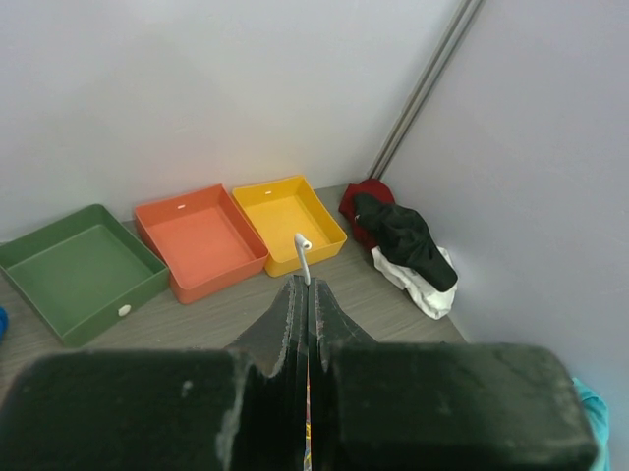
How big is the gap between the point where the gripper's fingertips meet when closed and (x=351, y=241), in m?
0.765

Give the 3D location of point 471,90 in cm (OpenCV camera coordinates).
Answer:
(31.0, -29.2, 76.2)

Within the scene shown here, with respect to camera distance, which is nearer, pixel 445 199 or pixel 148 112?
pixel 148 112

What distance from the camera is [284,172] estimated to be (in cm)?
87.5

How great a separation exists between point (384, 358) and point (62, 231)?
77.9 centimetres

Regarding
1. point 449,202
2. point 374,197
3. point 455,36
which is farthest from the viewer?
point 374,197

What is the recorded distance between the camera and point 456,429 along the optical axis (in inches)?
1.17

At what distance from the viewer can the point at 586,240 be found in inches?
25.19

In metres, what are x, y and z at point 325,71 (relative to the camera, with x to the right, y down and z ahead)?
(0.019, -0.304, 0.701)

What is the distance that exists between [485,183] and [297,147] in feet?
1.293

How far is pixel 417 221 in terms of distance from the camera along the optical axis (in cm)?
82.0

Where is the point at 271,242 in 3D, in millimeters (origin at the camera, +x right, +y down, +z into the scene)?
(-94, 11, 831)

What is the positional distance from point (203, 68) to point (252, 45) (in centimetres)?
8.2

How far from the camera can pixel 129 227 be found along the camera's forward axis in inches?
29.74

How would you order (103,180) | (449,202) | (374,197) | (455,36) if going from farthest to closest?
(374,197)
(449,202)
(455,36)
(103,180)

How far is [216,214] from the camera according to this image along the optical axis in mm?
835

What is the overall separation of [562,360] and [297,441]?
0.812 metres

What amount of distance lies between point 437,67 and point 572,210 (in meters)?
0.386

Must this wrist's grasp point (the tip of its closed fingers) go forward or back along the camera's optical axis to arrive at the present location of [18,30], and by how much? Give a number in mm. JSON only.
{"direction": "forward", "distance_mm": 295}

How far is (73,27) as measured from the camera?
46.7 centimetres

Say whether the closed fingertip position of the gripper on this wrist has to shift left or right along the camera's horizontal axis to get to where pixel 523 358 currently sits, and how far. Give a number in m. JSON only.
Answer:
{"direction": "right", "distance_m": 0.022}

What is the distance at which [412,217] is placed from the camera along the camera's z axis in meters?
0.814

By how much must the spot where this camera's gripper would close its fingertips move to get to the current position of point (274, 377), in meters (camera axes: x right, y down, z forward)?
(-0.001, -0.003, -0.107)

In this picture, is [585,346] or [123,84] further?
[585,346]

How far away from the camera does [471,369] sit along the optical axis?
0.033 m

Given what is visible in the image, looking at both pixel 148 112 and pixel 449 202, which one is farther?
pixel 449 202

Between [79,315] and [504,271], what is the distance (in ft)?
2.570
